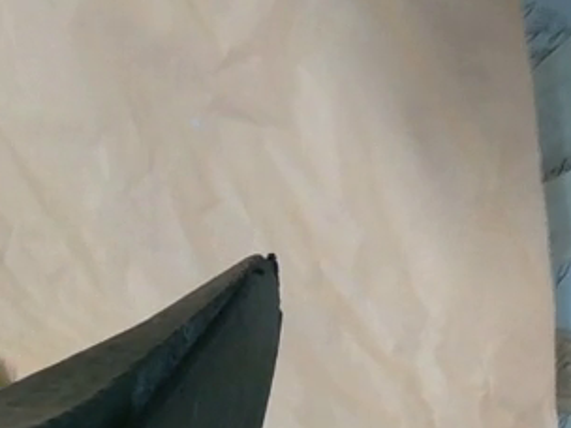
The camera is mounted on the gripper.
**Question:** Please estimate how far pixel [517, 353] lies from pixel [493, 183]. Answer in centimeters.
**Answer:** The distance is about 5.2 centimetres.

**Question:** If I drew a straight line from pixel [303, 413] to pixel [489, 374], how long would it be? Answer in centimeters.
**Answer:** It's about 8.9 centimetres.

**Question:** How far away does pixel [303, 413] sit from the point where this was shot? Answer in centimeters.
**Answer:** That's 30.1 centimetres.

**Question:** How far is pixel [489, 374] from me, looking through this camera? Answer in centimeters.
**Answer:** I'd say 23.3 centimetres.

